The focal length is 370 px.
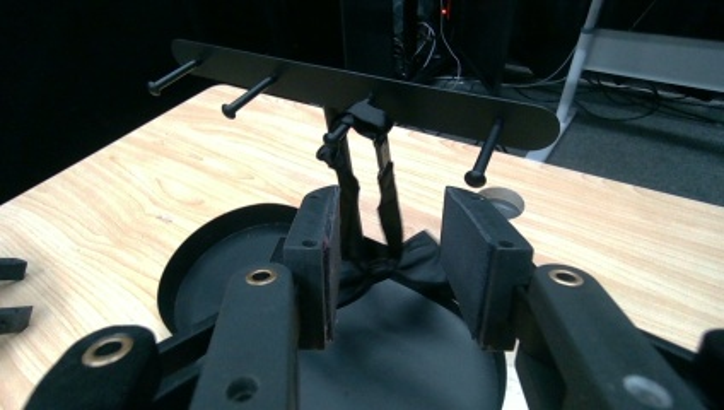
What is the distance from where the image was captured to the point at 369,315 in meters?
0.302

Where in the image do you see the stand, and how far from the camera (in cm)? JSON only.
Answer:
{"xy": [367, 84], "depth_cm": 19.1}

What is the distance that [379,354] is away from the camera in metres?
0.277

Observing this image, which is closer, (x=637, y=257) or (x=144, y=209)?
(x=637, y=257)

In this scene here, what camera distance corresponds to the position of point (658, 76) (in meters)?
1.269

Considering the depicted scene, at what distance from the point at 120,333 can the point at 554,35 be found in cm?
195.3

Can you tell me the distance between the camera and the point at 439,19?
5.637ft

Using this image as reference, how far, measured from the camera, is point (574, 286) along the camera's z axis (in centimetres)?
6.6

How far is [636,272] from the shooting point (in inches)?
12.07

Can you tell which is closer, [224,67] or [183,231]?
[224,67]

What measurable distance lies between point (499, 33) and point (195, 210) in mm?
1365

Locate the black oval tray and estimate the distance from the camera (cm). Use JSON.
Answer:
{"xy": [214, 257], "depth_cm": 36.9}

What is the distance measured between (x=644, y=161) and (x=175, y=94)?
171.9 cm

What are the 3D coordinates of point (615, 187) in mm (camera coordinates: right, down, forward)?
(262, -18, 379)

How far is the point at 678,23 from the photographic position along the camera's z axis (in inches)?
53.57

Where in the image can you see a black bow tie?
(393, 257)

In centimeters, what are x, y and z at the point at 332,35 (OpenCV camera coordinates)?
(-12.6, -73.3, 159.9)

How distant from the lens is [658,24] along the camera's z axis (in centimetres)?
138.4

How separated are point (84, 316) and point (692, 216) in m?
0.570
